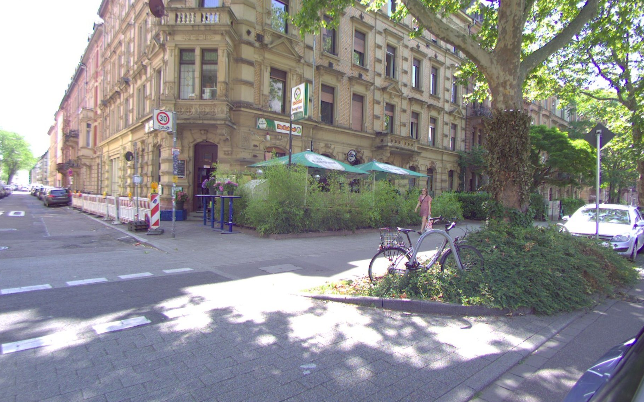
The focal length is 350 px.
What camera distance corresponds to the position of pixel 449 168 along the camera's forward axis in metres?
28.3

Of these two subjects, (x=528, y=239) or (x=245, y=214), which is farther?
(x=245, y=214)

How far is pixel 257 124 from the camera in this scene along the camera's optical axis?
1623 cm

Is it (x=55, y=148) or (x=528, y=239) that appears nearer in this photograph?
(x=528, y=239)

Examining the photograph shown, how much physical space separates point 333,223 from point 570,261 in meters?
7.44

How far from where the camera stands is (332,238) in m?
10.9

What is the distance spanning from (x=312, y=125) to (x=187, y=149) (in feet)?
21.2

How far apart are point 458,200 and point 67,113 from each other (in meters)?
57.9

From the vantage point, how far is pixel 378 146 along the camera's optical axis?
21679 millimetres

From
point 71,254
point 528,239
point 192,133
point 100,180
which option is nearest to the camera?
point 528,239

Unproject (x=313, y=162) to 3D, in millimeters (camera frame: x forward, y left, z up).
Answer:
(13401, 316, 1433)

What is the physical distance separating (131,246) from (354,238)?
6339 millimetres

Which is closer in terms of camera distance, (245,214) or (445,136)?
(245,214)

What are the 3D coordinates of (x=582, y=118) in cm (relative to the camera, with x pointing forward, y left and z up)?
(4326, -3210, 977)

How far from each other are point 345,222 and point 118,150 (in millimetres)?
20980

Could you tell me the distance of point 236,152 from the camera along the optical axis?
627 inches

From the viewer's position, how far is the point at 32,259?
6.88 metres

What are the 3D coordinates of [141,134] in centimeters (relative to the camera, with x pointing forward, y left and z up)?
(2062, 1076, 379)

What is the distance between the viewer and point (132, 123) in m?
20.9

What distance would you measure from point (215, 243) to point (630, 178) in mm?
46562

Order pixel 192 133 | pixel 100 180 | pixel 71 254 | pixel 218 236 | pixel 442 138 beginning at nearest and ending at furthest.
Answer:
pixel 71 254 → pixel 218 236 → pixel 192 133 → pixel 442 138 → pixel 100 180

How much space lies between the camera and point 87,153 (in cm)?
3383

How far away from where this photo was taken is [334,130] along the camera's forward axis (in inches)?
781
